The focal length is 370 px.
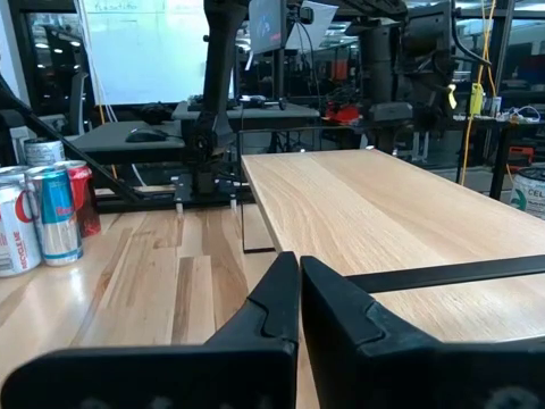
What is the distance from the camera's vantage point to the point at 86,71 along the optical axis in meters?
2.937

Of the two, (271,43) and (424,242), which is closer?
(424,242)

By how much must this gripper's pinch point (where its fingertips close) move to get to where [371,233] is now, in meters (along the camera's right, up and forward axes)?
(0.059, -0.002, 0.147)

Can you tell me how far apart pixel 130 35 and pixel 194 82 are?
23.61 inches

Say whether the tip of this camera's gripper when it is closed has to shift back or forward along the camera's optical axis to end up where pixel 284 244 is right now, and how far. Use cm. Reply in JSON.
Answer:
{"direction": "forward", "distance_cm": 13.3}

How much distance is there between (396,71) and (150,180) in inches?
32.65

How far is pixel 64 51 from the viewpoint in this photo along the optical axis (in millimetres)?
3364

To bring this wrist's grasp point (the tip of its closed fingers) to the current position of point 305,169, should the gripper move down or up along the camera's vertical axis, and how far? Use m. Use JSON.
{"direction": "up", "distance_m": 0.059}

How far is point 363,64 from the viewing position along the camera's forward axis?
56.7cm

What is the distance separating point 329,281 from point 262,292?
0.017 m

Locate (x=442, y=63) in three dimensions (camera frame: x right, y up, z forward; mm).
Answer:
(255, 213, 551)

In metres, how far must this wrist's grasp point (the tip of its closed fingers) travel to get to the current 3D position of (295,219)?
0.177

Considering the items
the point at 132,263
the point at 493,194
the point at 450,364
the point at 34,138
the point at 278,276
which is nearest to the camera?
the point at 450,364

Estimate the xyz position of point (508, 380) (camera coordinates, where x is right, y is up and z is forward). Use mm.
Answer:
(23, -17, 35)

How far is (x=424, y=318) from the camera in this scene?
16.5cm

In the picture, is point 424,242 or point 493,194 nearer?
point 424,242

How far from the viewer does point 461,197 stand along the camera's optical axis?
32.9 centimetres

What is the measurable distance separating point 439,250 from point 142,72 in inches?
125.58

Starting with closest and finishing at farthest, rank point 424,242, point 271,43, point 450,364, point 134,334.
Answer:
point 450,364, point 424,242, point 134,334, point 271,43

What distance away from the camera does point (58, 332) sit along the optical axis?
1.261 feet

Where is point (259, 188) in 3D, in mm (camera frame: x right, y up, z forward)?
(-13, 16, 366)

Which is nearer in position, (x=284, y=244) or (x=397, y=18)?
(x=284, y=244)

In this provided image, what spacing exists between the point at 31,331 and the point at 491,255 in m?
0.435

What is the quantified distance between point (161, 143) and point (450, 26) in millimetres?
847

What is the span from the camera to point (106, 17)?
2833 mm

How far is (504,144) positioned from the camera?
3.005 metres

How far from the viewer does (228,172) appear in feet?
2.654
